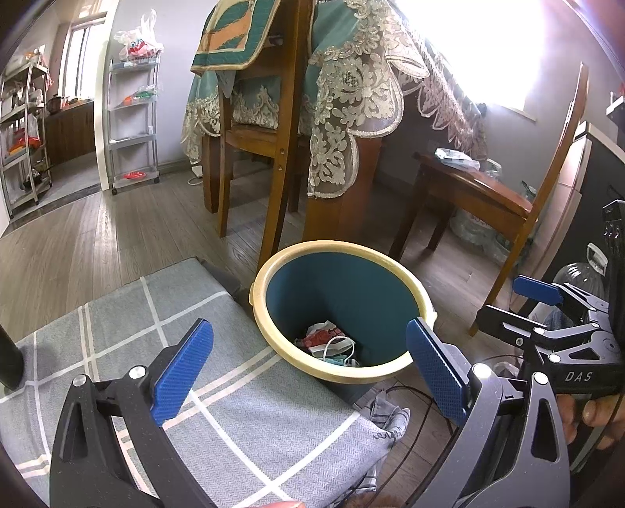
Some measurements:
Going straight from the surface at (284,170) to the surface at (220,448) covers 518 mm.
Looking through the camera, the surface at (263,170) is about 1588 mm away.
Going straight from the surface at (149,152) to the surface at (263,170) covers 834 mm.
